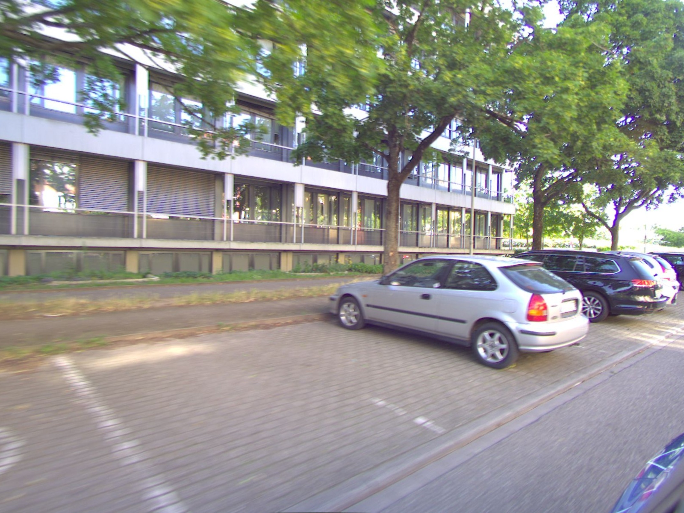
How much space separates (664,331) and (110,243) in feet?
52.8

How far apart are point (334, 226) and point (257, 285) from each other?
1233 cm

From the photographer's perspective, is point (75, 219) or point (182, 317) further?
point (75, 219)

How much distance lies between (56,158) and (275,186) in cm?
957

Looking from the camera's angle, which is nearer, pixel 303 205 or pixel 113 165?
pixel 113 165

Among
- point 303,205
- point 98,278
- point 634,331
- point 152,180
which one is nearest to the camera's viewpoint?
point 634,331

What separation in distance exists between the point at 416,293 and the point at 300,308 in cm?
286

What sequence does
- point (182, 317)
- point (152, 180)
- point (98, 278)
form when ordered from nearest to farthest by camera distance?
point (182, 317), point (98, 278), point (152, 180)

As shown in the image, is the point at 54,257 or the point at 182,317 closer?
the point at 182,317

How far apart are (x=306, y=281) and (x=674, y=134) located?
44.1ft

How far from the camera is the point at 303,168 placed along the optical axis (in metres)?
21.0

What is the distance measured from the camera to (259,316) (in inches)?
289

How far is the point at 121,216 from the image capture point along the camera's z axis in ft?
54.0

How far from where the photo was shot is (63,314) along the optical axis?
6816mm

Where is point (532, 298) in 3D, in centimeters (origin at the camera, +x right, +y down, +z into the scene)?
(229, 49, 525)

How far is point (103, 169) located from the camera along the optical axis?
52.2ft

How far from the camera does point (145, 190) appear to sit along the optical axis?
52.1 ft

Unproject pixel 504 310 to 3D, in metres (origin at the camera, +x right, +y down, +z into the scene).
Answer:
(2.01, 0.64, 5.40)

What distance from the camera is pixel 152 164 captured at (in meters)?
17.1

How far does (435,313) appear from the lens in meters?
6.10

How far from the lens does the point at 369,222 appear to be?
2616 cm

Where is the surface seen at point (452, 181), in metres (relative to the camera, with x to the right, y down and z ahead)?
(8.18, -5.37, 32.06)

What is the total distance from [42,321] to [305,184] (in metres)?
17.2
